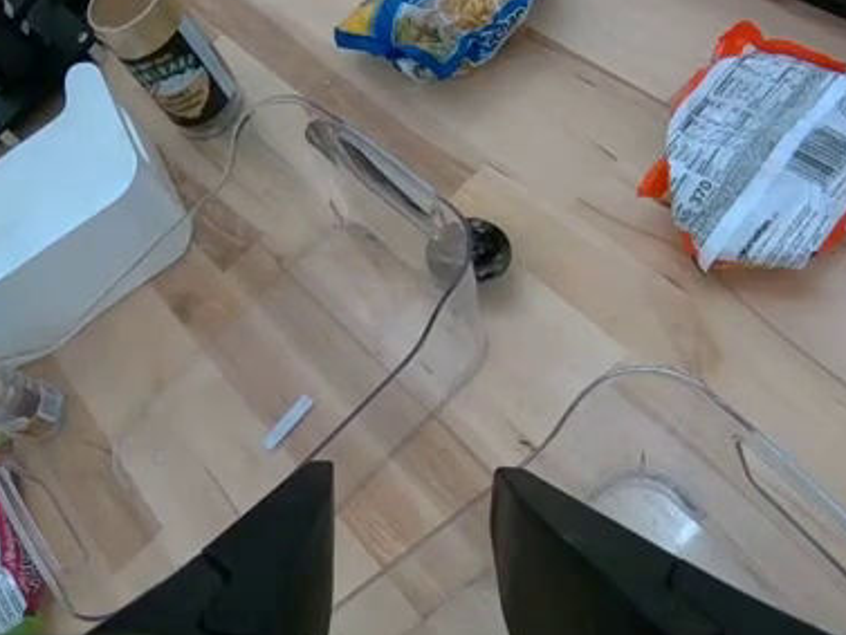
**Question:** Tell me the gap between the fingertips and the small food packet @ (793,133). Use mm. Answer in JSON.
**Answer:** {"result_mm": 353}

